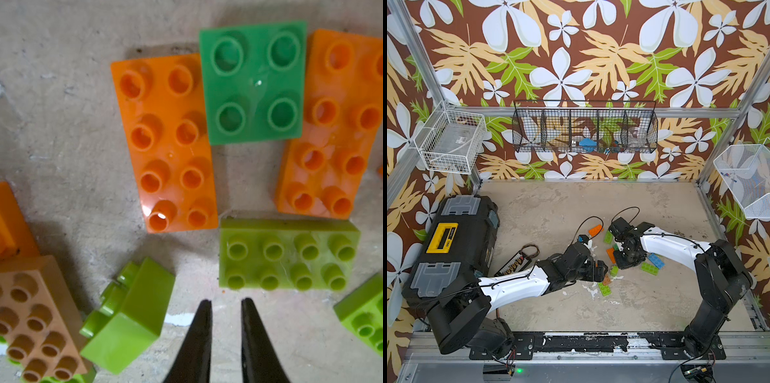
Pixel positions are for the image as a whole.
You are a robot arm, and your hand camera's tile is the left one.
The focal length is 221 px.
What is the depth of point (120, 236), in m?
0.11
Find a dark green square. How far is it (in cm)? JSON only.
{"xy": [252, 81], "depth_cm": 6.8}
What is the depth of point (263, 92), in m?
0.07
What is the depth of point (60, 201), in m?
0.10
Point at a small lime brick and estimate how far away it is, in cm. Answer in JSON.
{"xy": [129, 317], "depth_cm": 8.5}
